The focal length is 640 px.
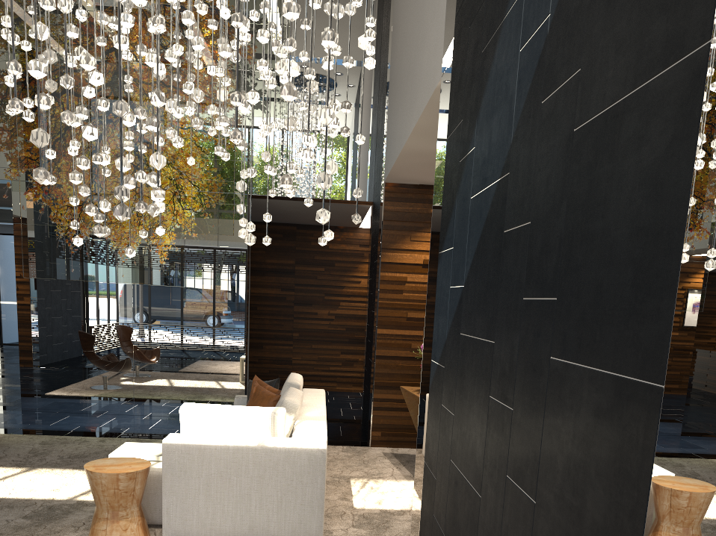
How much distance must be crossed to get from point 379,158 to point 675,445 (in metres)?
6.91

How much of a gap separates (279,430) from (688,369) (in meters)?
3.39

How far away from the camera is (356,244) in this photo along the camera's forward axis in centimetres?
1126

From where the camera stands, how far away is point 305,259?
11.2 metres

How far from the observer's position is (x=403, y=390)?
6581 millimetres

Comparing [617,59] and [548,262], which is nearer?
[617,59]

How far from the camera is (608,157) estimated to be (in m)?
1.47

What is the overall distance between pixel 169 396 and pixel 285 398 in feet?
12.9

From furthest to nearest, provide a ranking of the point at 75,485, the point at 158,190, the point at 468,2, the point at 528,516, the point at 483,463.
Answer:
the point at 75,485, the point at 468,2, the point at 483,463, the point at 158,190, the point at 528,516

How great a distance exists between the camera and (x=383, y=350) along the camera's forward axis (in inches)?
272

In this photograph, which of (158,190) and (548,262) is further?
(158,190)

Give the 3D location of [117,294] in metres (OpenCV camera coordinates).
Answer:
(-2.98, 0.33, 8.12)

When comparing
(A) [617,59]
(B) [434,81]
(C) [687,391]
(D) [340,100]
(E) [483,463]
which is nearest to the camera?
(C) [687,391]

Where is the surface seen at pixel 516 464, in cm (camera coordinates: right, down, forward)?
(47, 58, 185)

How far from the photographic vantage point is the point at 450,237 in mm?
3178

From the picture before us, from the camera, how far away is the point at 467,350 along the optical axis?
2.61 metres

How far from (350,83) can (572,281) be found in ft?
23.5

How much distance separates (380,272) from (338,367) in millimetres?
4548

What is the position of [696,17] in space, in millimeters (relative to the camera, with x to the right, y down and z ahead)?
(561, -403, 1191)

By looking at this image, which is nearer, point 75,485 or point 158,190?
point 158,190

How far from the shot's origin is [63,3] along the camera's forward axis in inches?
69.0

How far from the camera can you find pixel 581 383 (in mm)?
1458

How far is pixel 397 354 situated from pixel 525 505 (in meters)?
5.17
